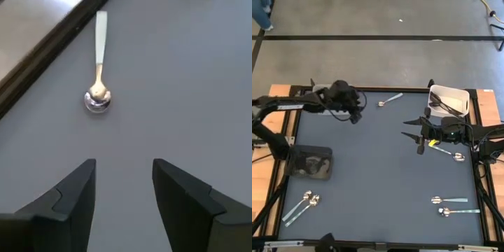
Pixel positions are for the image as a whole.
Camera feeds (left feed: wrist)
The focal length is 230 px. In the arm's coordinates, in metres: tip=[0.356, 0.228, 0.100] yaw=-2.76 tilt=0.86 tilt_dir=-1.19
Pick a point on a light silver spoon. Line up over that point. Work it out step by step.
Light silver spoon: pixel (99, 70)
Going straight down, the gripper lands at: (114, 206)
Error right in the image ≈ -0.015 m
Error up in the image ≈ 0.150 m
Image right, in the arm's axes = (cos(yaw), sin(yaw)) = (cos(-2.76), sin(-2.76)) = (-0.928, -0.372)
Image up, in the arm's axes = (-sin(yaw), cos(yaw)) = (0.372, -0.928)
Move = error right × image right + error up × image up = -0.015 × (-0.928, -0.372) + 0.150 × (0.372, -0.928) = (0.070, -0.134) m
Target = tip + move = (0.356, 0.228) + (0.070, -0.134) = (0.426, 0.094) m
Length of the move = √(0.070² + (-0.134)²) = 0.151 m
Lined up to begin with (within 0.02 m)? 0.151 ≥ 0.02, so no
